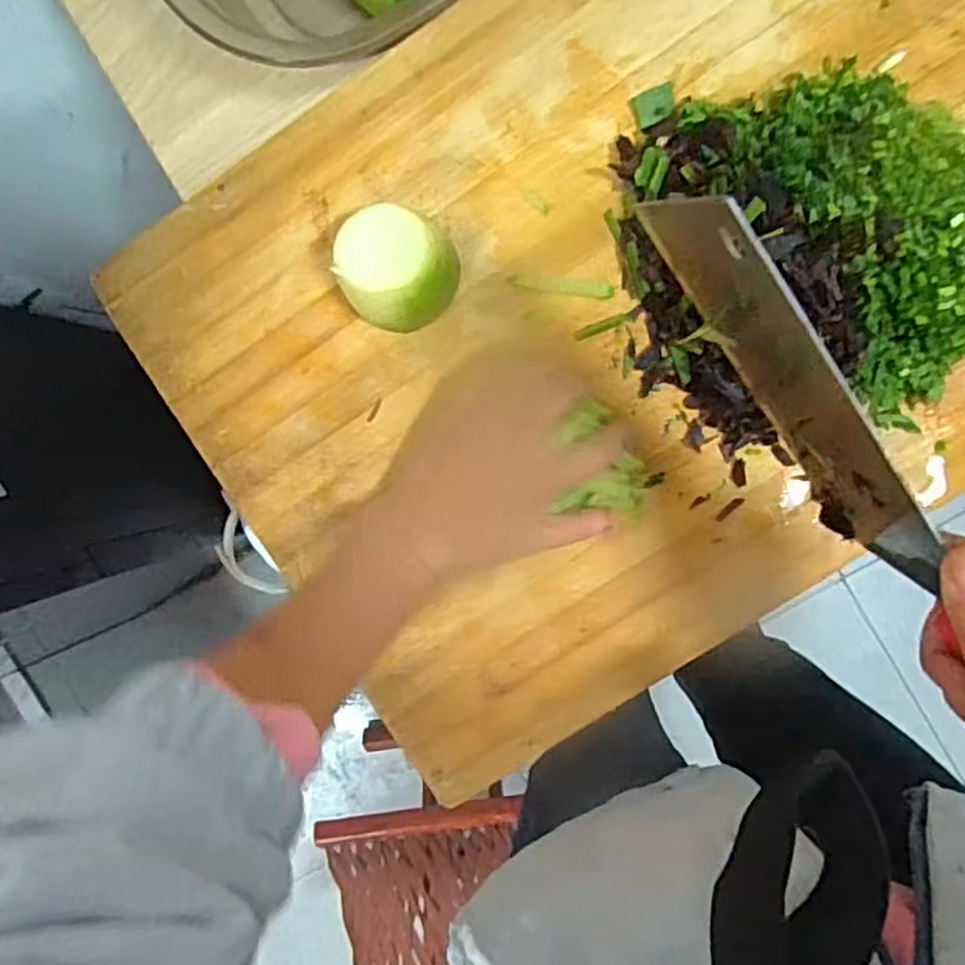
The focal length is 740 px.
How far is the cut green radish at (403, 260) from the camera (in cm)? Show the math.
Edges: (395, 204), (396, 333)
Actual span ~ 6.6 cm
Apparent span = sqrt((396 - 395)**2 + (333 - 204)**2) = 129 px
Depth = focal length * actual span / apparent span = 740 * 6.6 / 129 = 37.9 cm
